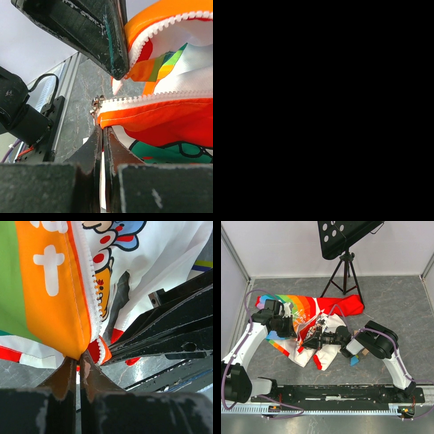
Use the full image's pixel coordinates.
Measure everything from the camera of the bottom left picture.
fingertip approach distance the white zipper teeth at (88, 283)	0.6 in
